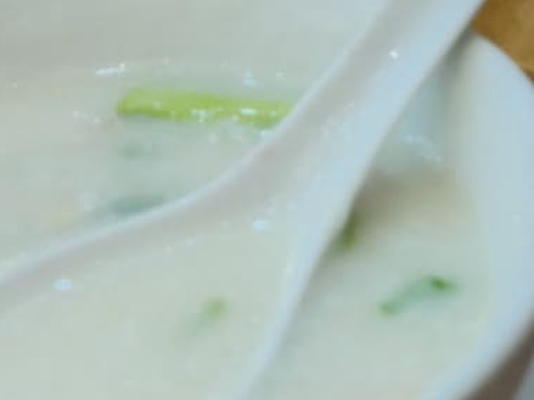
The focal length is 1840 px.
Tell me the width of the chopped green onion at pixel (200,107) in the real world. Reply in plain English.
0.5 centimetres, roughly.
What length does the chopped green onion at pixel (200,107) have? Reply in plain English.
Roughly 3.0 centimetres at its longest.
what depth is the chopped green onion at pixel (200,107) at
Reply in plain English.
Maybe 32.2 centimetres.
